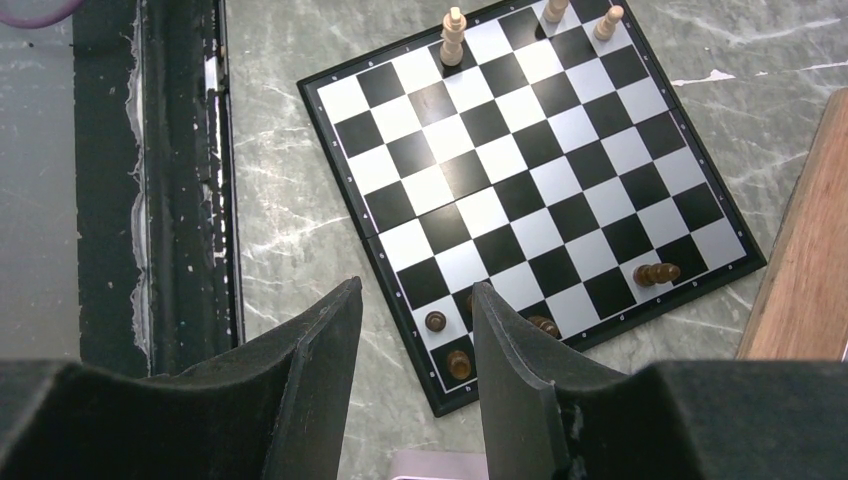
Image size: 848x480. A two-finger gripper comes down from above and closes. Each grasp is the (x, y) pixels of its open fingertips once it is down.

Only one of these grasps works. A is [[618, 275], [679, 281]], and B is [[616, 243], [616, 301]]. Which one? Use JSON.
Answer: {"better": "A", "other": "misses"}

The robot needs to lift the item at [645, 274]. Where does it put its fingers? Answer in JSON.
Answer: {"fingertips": [[614, 270], [683, 279]]}

